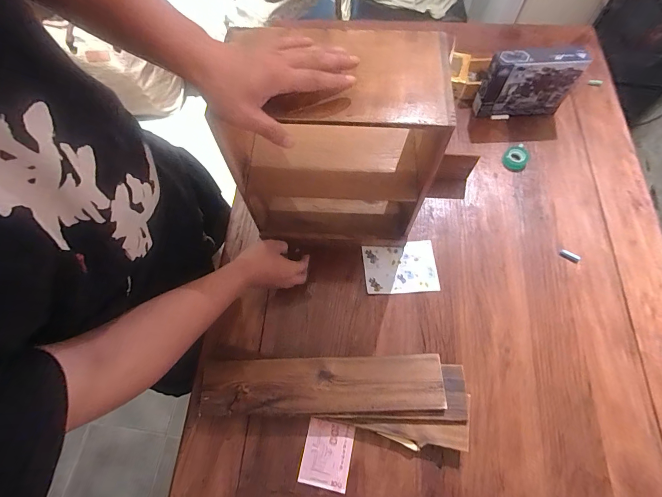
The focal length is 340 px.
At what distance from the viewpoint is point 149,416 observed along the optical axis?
130.9cm

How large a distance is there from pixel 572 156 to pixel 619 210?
0.153 m

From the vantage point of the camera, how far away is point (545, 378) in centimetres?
59.8

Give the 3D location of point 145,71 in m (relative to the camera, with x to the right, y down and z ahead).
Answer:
(-0.910, -0.868, 1.676)

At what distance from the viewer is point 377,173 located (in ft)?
1.875

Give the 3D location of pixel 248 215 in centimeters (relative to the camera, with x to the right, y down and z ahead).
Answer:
(-18.2, -7.2, 75.2)

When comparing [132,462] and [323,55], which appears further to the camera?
[132,462]

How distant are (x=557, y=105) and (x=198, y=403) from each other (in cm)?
99.0

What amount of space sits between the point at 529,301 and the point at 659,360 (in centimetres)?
22.9

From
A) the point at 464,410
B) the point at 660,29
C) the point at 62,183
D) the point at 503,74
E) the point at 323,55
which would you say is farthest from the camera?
the point at 660,29

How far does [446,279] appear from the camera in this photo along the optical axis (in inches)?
26.64

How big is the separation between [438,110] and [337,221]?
356mm

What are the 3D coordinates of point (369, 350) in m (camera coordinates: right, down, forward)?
(0.070, 0.184, 0.620)

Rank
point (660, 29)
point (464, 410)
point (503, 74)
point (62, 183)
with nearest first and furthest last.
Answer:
point (62, 183) → point (464, 410) → point (503, 74) → point (660, 29)

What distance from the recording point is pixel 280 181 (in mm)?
564

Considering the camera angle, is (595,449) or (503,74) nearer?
(595,449)

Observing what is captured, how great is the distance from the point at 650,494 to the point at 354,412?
0.463m

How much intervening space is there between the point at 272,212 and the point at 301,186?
6.82 inches

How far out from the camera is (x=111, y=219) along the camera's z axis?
32.8 cm

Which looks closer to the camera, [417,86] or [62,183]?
[62,183]

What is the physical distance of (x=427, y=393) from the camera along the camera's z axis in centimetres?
54.2

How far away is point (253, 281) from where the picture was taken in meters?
0.557

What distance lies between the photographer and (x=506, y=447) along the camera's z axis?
1.834 ft
